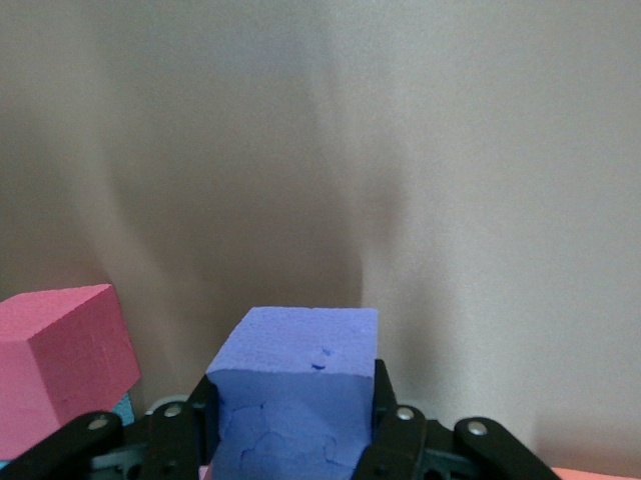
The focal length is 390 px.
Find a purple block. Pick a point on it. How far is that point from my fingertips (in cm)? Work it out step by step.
Where the fingertips would meet: at (299, 390), depth ~ 16.4 cm
Purple block: at (292, 372), depth ~ 12.7 cm
Forward = object depth - fingertip depth = 12.7 - 16.4 = -3.7 cm
Right of the fingertips ~ 0.0 cm
Down from the fingertips ~ -2.0 cm
Straight-line distance = sqrt(forward**2 + right**2 + down**2) = sqrt((-3.7)**2 + 0.0**2 + (-2.0)**2) = 4.2 cm
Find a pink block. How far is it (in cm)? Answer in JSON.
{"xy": [67, 359], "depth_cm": 17.6}
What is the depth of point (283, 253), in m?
0.202
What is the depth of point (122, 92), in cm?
18.6
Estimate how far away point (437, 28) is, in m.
0.171
